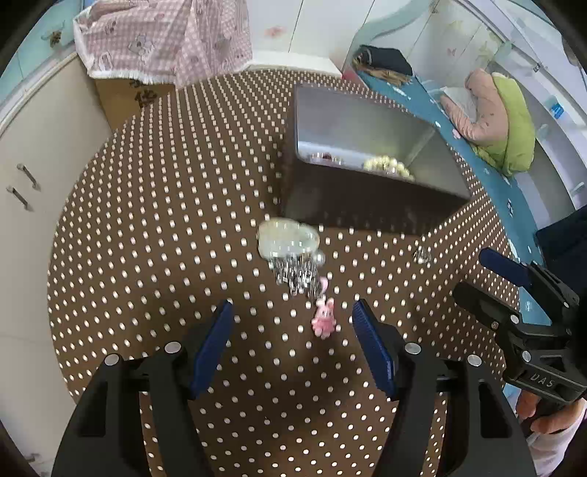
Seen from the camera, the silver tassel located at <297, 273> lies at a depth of 153 mm.
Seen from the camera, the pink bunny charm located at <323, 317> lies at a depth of 143 mm.
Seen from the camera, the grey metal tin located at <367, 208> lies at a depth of 153 mm.
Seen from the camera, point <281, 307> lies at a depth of 147 mm.
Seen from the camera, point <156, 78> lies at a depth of 462 mm.
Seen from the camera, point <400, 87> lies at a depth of 1009 mm.
